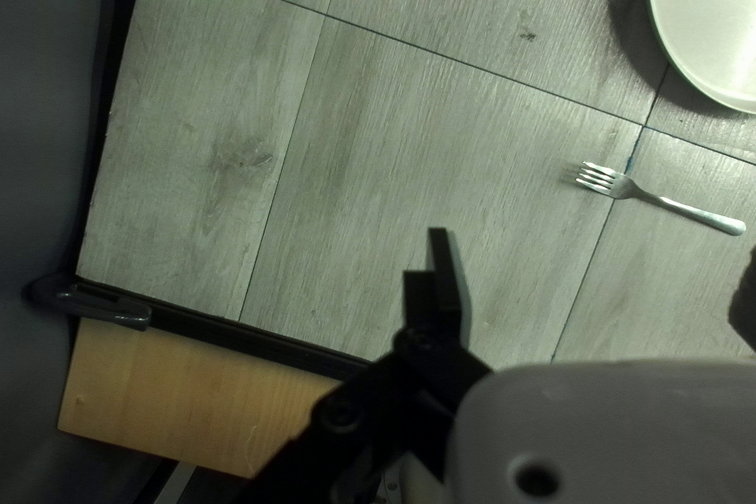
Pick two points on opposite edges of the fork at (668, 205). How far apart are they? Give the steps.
Physical size ~ 17.4 cm
Opposite edges: (580, 171), (742, 233)
Size in the image = sqrt((742 - 580)**2 + (233 - 171)**2) = 173 px
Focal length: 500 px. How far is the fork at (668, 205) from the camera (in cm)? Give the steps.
Depth = focal length * physical size / size in the image = 500 * 17.4 / 173 = 50.3 cm
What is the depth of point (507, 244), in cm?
48.1
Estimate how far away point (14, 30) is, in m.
0.355
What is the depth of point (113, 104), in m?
0.445
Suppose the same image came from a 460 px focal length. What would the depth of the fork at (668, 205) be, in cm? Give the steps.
Depth = focal length * physical size / size in the image = 460 * 17.4 / 173 = 46.3 cm
